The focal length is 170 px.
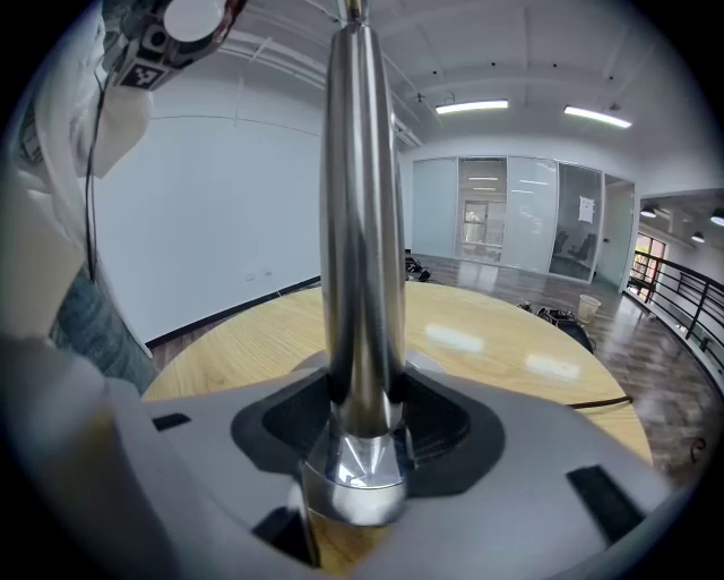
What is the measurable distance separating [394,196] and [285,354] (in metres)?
0.222

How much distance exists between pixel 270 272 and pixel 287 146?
1.675 m

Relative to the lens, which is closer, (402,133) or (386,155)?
(386,155)

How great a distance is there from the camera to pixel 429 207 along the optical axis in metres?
3.921

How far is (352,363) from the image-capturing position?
0.066 meters

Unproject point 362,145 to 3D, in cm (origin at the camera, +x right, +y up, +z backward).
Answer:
(0.0, 5.7, -5.8)

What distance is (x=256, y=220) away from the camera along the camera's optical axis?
1.751 m

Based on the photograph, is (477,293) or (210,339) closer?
(210,339)

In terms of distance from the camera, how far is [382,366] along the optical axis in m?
0.066

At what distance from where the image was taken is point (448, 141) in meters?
3.001

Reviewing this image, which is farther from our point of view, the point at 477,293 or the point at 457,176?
the point at 457,176

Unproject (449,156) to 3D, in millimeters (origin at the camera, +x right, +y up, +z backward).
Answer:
(1993, 2938, -3142)

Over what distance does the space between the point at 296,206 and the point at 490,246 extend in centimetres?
394.2

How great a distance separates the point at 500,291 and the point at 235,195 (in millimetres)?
3528

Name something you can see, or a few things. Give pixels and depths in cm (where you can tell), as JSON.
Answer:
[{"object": "silver collar", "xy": [353, 482]}, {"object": "upright lamp stem", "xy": [363, 225], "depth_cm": 6.2}]

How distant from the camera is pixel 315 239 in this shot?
245.0 cm

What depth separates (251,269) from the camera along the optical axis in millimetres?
1830

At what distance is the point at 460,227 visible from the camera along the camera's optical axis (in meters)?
3.595
